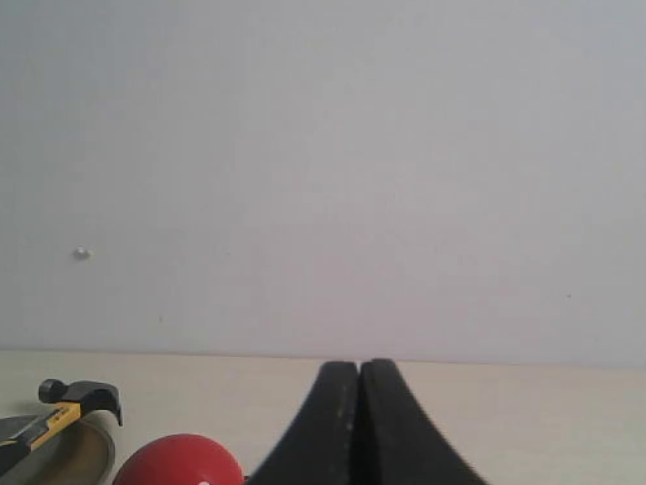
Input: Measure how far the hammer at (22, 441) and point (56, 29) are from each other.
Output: Close to 15.5 in.
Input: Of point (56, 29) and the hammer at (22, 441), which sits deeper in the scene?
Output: Point (56, 29) is the more distant one.
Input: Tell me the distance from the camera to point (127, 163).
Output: Maybe 27.2 in.
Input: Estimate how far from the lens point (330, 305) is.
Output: Roughly 27.8 in.
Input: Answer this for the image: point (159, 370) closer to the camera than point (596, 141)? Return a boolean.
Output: False
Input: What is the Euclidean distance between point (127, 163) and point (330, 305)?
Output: Somewhere around 10.5 in.
